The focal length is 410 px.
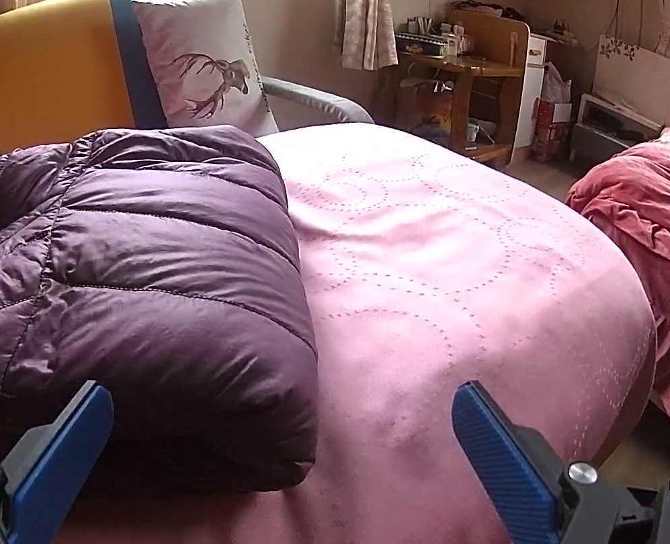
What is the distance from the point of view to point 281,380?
0.150 metres

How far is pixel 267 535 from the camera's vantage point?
168 mm

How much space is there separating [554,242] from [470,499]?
288 mm

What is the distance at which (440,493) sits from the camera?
0.634 feet

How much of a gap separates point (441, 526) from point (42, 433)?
0.189m

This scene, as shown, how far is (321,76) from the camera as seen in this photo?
63.90 inches

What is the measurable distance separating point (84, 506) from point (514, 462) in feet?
0.661

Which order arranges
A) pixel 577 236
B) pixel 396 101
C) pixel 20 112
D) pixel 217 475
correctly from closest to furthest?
pixel 217 475, pixel 577 236, pixel 20 112, pixel 396 101

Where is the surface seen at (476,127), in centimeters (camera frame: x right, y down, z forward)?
(70.6, -69.4, 185.3)

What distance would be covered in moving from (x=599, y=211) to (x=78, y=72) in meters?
1.280

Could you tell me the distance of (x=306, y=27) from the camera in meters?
1.486

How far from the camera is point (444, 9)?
6.255ft

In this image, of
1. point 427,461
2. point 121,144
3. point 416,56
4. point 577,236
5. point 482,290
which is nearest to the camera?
point 427,461

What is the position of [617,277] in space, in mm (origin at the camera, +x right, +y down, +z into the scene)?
(295, 6, 356)

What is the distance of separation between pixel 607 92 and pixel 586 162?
20.49 inches

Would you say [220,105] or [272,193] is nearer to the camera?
[272,193]

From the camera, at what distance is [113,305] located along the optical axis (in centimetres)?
14.3

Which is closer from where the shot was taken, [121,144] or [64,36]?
[121,144]

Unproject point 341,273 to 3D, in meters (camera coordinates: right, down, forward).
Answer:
(0.005, 0.001, 0.349)

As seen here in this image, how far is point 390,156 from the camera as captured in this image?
0.562 metres

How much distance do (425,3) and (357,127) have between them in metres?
1.681

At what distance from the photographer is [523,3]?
2.261 m

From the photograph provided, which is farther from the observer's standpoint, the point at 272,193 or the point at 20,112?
the point at 20,112
